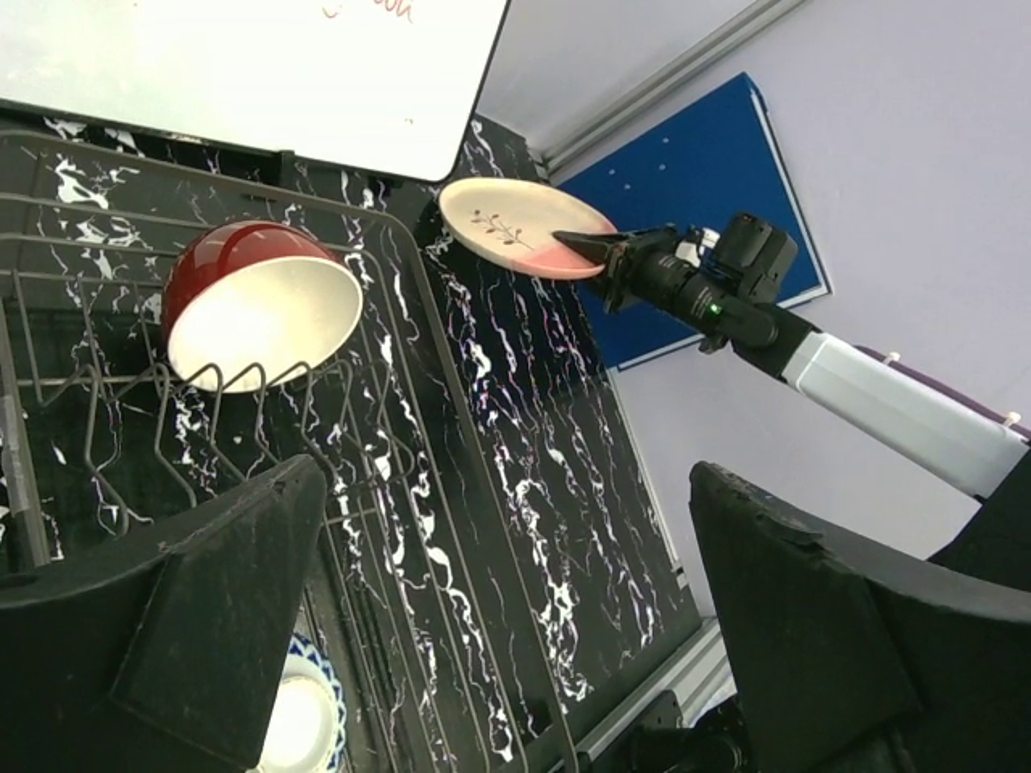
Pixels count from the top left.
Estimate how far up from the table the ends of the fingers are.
29.7 cm.
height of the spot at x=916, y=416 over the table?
34.0 cm.
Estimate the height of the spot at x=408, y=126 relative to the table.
7.1 cm.
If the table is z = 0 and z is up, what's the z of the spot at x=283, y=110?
5.1 cm.
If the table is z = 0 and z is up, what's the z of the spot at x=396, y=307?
0.0 cm.
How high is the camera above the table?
39.0 cm.
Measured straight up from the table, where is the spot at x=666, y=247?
18.4 cm.
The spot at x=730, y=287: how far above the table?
23.4 cm.
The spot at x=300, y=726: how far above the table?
8.1 cm.
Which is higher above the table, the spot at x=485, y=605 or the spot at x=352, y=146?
The spot at x=352, y=146.
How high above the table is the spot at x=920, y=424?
34.1 cm.
